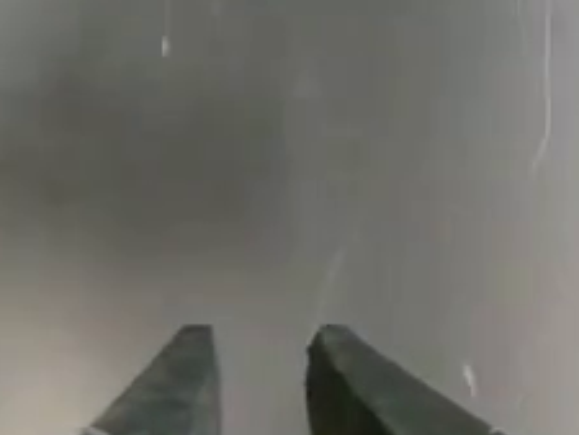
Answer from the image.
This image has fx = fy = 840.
Question: How far off is the spot at pixel (533, 184) from whoever took this picture?
Answer: 22.9 cm

Question: In this picture, how far from the camera is the spot at pixel (101, 37)?
Answer: 19.3 cm

Question: Estimate the distance from the camera to the spot at pixel (11, 3).
Answer: 18.6 cm

Question: Depth check: which is nearer the camera, the spot at pixel (271, 320) or the spot at pixel (140, 425)?
Answer: the spot at pixel (140, 425)

Question: is the spot at pixel (289, 63) closer than 40 cm to the camera
Answer: yes

Question: Could you estimate how far the spot at pixel (392, 310) is from the camera?
Answer: 22.2 cm

Question: How far is the spot at pixel (101, 37) located from the spot at pixel (533, 184)?
Answer: 11.9 cm

